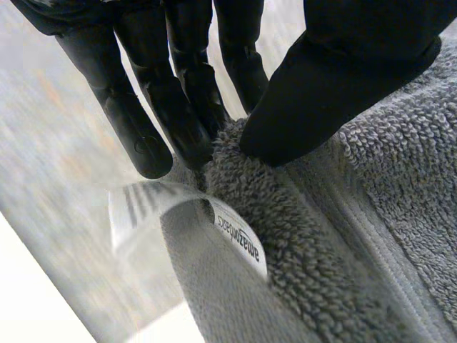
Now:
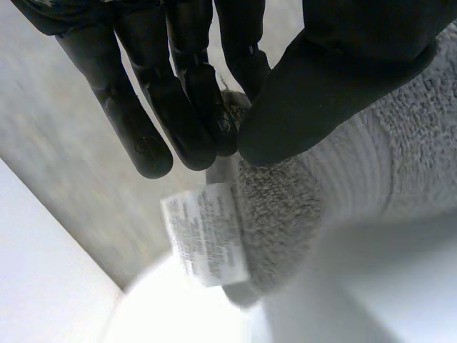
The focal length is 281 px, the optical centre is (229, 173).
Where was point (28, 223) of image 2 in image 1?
[31, 294]
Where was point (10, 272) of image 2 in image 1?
out of view
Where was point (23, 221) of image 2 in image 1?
[27, 294]
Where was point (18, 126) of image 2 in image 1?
[31, 196]
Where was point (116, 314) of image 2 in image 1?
out of view
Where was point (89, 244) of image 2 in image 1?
[82, 309]
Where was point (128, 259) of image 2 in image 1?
[118, 325]
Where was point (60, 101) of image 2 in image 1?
[74, 177]
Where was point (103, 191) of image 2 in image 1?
[102, 260]
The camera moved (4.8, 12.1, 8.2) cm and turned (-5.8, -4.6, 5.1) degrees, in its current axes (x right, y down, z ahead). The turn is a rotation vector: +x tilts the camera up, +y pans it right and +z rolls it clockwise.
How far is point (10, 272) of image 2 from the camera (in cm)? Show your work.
In image 1: out of view, so can't triangulate
Depth by eye ≈ 42.0 cm
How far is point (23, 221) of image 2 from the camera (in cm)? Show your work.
In image 1: (27, 294)
Lens distortion: small
Without the rotation = (27, 294) rotated by (5.8, 4.6, -5.1) degrees = (75, 271)
Parallax in x = 75 - 23 = 52 px
Pixels from centre = 75 - 229 = -154 px
Depth = (focal length · move right - pixels from centre · move ahead) / parallax = (281 · 4.8 - (-154) · 8.2) / 52 = (1348.8 - (-1262.8)) / 52 = 2611.6 / 52 = 50.2 cm
